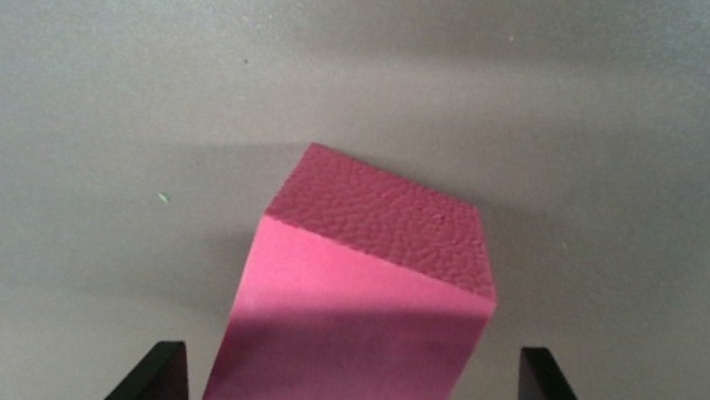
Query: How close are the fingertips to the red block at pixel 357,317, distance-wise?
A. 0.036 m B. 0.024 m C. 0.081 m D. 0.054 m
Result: A.
